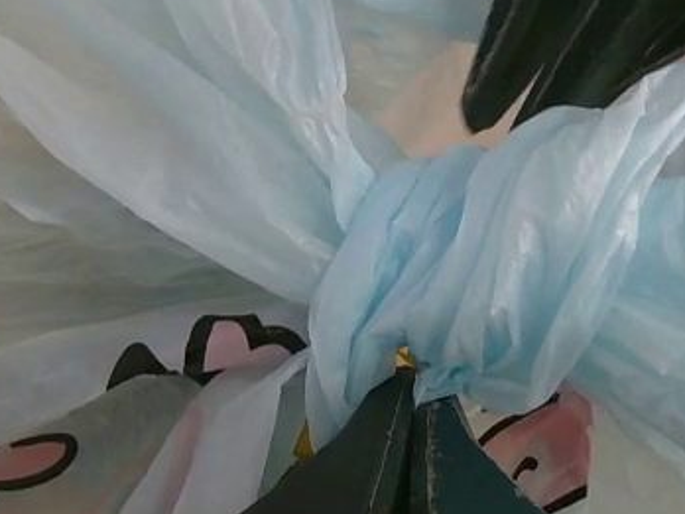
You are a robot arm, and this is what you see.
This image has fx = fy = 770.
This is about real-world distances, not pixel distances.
Input: Please compute the straight-line distance between the point at (x=439, y=408) and the point at (x=526, y=331).
Output: Around 0.7 in
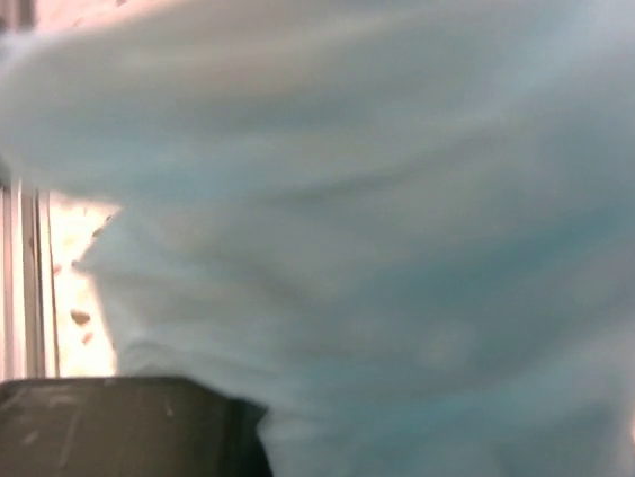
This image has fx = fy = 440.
Input: Please compute the straight-line distance between the point at (x=54, y=335) and the point at (x=68, y=274).
Output: Around 2.1 in
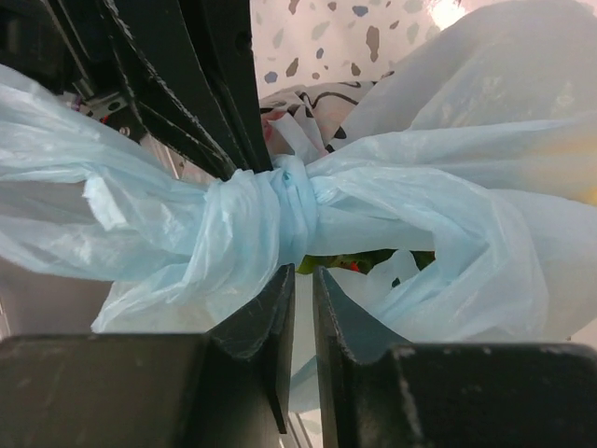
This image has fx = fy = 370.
Input: Please compute the straight-line distance between the point at (x=244, y=245) and the point at (x=159, y=220).
Output: Around 1.2 in
